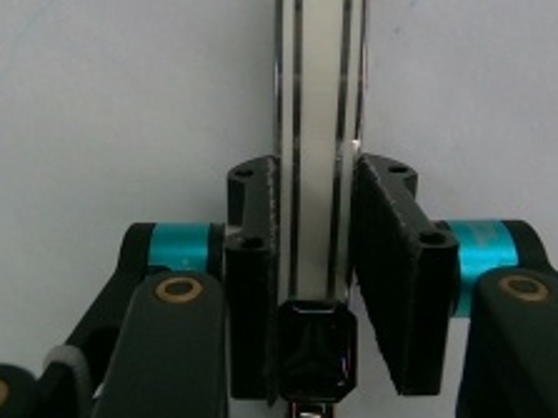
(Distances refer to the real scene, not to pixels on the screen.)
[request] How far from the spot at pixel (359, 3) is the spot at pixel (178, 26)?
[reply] 0.045 meters
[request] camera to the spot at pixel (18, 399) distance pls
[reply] 0.055 meters
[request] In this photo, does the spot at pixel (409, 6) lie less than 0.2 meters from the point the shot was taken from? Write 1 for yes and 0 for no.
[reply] 1
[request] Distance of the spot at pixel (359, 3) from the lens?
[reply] 0.088 meters
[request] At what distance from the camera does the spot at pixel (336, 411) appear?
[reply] 0.099 meters
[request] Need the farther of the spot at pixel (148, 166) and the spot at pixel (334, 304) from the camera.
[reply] the spot at pixel (148, 166)
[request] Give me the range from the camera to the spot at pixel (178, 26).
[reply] 0.116 meters
